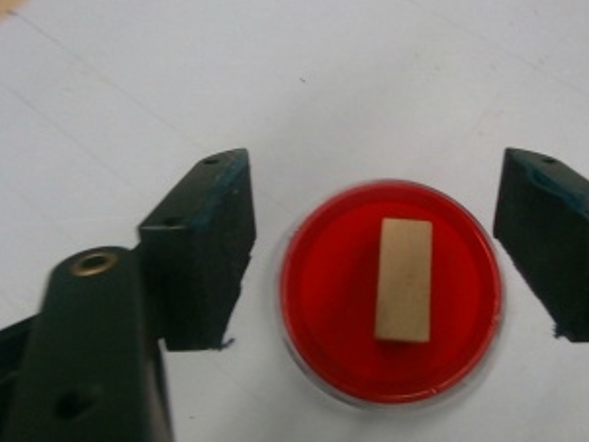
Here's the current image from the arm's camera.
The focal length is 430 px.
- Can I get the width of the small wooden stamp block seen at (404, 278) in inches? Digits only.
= 0.6
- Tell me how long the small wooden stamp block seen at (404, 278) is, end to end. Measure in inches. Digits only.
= 1.4
